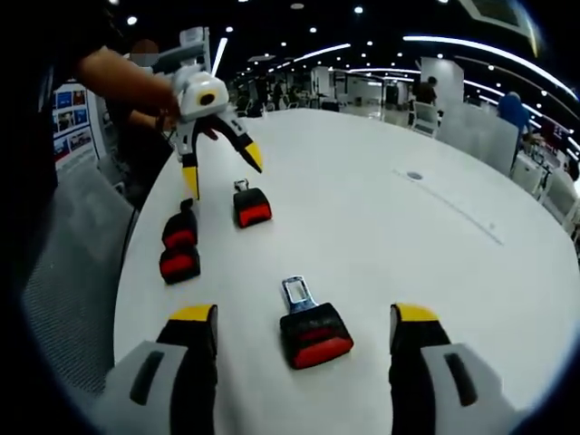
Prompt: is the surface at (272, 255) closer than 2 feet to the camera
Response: yep

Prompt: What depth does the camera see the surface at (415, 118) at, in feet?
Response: 7

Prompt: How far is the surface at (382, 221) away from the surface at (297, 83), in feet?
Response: 21

